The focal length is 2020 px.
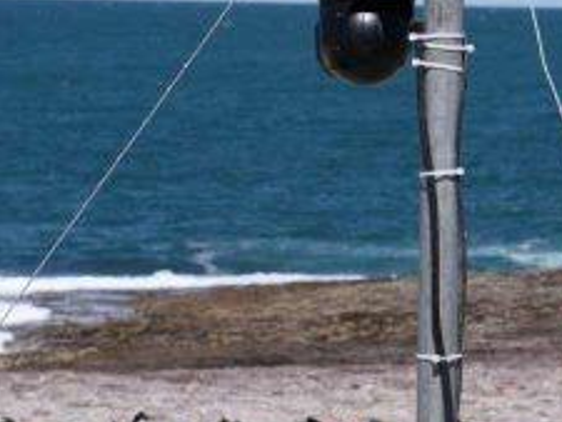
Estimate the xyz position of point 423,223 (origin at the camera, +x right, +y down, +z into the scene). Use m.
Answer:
(0.44, 0.04, 6.22)

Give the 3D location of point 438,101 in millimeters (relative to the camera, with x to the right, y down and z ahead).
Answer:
(476, -333, 6114)

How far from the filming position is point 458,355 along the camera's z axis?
623 cm

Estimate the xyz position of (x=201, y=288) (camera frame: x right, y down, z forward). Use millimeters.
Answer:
(-1904, 1850, 48356)

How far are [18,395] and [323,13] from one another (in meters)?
25.6

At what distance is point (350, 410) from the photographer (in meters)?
30.3

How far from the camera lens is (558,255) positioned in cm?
5761

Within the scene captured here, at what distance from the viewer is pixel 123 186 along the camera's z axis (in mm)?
75312

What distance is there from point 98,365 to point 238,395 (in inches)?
184

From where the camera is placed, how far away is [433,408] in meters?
6.14

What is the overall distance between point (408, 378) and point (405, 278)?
1438cm

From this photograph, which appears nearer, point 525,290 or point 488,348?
point 488,348

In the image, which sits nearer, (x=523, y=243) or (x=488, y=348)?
(x=488, y=348)

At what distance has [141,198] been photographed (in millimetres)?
71900

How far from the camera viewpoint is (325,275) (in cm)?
5450

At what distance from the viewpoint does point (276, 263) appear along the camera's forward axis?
57.4 m

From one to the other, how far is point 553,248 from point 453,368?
53861 millimetres

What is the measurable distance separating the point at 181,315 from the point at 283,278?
38.8 ft

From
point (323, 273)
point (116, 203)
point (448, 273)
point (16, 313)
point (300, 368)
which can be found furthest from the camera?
point (116, 203)

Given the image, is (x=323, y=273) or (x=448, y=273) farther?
(x=323, y=273)

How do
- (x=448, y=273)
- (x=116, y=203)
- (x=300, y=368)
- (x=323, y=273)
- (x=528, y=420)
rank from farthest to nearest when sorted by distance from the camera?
(x=116, y=203)
(x=323, y=273)
(x=300, y=368)
(x=528, y=420)
(x=448, y=273)

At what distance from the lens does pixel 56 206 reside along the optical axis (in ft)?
231

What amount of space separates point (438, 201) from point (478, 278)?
1621 inches
